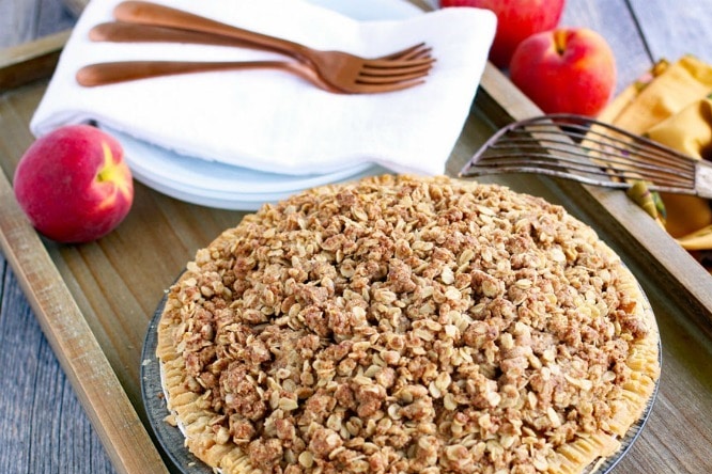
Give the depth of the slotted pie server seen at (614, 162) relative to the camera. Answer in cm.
76.4
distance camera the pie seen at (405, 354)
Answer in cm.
60.6
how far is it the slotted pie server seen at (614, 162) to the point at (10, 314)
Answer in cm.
36.4
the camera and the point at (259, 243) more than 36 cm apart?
Yes.
